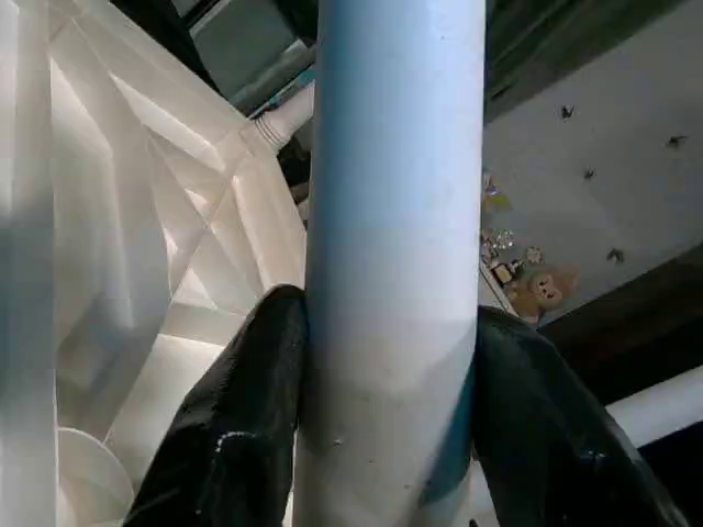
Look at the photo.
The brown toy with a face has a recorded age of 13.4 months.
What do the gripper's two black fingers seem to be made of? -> They seem to be made of a shiny rubber or soft plastic.
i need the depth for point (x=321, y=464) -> From the viewpoint of this photo, point (x=321, y=464) is 8.6cm away.
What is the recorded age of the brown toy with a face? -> Its recorded age is 13.4 months.
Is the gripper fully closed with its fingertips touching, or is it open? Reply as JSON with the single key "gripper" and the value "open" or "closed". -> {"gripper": "open"}
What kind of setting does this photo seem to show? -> A cluttered indoor space
